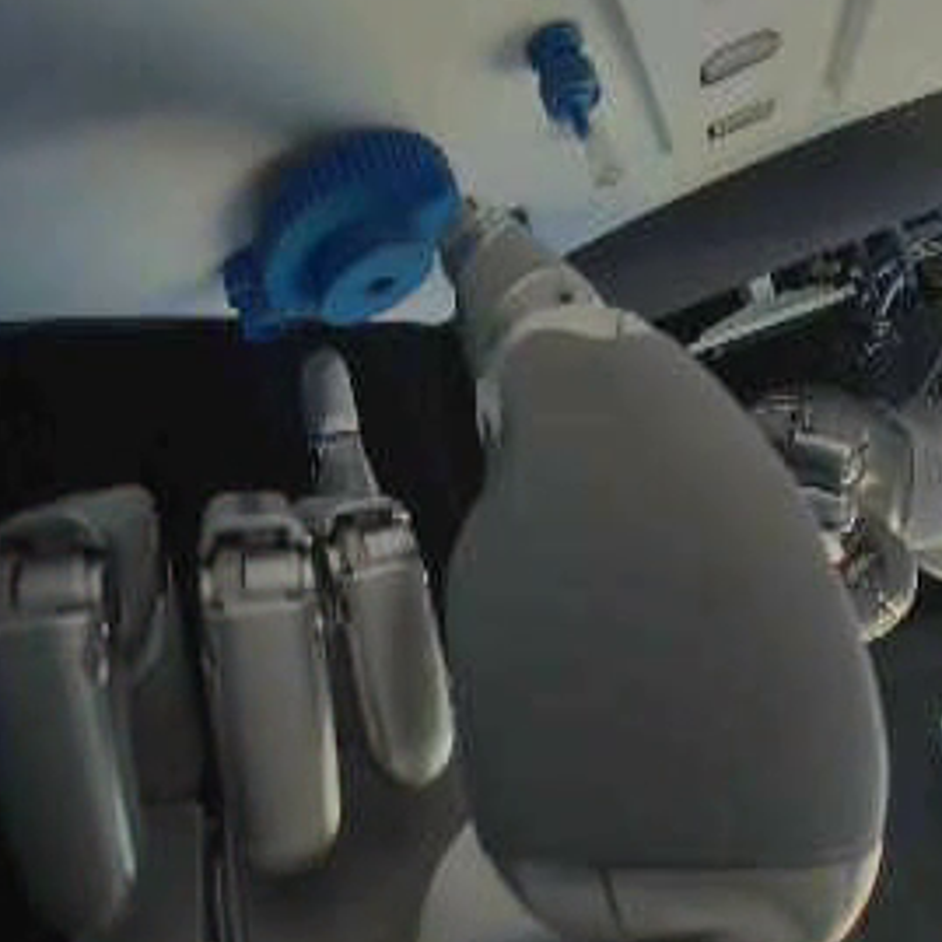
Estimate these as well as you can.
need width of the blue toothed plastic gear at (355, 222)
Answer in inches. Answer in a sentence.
The blue toothed plastic gear at (355, 222) measures 1.6 inches across.
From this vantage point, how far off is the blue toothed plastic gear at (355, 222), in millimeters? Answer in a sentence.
In this image, the depth of the blue toothed plastic gear at (355, 222) is roughly 115 millimeters.
